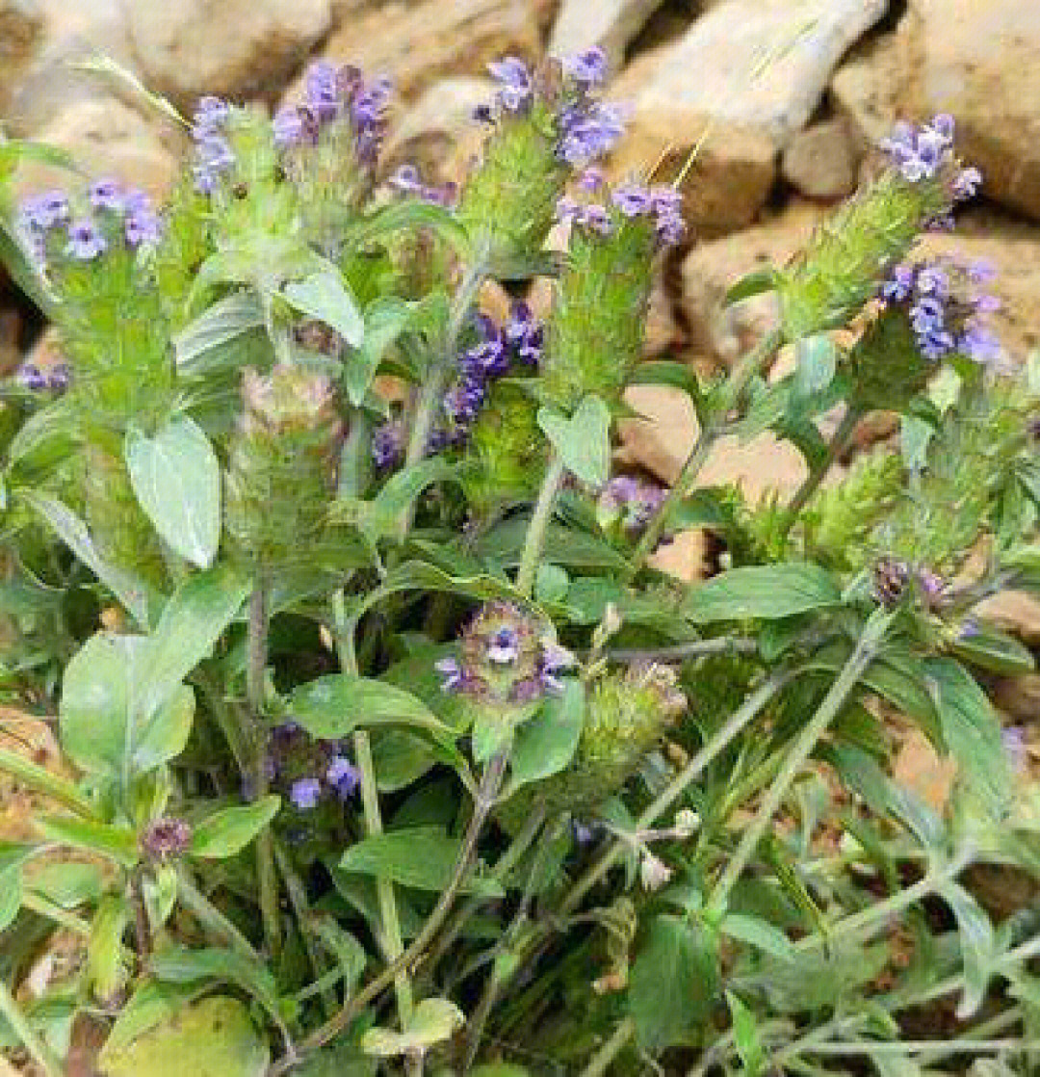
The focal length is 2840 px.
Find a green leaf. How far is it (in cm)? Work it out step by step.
Location: (414, 860)
Edges: (350, 848), (501, 886)
Apparent size = sqrt((501 - 350)^2 + (886 - 848)^2) = 156 px
Real size: about 3.3 cm
Depth = focal length * real size / apparent size = 2840 * 3.3 / 156 = 60.1 cm
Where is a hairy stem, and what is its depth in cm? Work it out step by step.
Location: (801, 754)
Edges: (711, 905), (883, 617)
Apparent size = sqrt((883 - 711)^2 + (905 - 617)^2) = 335 px
Real size: about 7.5 cm
Depth = focal length * real size / apparent size = 2840 * 7.5 / 335 = 63.6 cm
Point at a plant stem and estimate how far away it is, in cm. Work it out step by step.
Location: (258, 756)
Edges: (258, 572), (272, 953)
Apparent size = sqrt((272 - 258)^2 + (953 - 572)^2) = 381 px
Real size: about 8.0 cm
Depth = focal length * real size / apparent size = 2840 * 8.0 / 381 = 59.6 cm
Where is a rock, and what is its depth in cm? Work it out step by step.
Location: (722, 461)
Edges: (623, 420), (800, 483)
Apparent size = sqrt((800 - 623)^2 + (483 - 420)^2) = 188 px
Real size: about 6.2 cm
Depth = focal length * real size / apparent size = 2840 * 6.2 / 188 = 93.7 cm
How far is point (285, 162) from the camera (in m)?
0.610
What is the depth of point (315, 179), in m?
0.606
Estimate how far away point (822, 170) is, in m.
1.015
